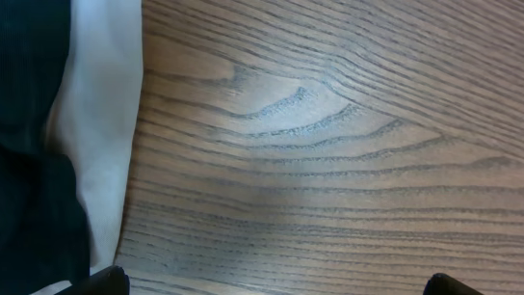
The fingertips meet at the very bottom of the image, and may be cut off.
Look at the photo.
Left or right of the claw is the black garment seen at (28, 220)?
The answer is left.
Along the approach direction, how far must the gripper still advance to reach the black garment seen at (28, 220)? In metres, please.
Roughly 0.038 m ahead of the tips.
